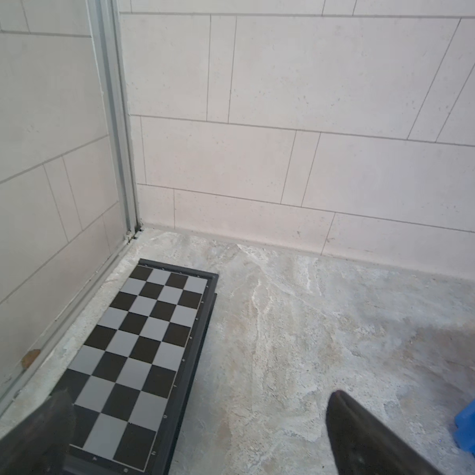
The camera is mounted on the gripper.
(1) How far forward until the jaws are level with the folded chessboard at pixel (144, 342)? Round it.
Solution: 15 centimeters.
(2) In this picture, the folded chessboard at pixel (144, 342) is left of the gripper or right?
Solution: Left.
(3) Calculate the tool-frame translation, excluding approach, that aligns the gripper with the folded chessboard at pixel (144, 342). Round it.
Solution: Left by 6 centimeters and down by 13 centimeters.
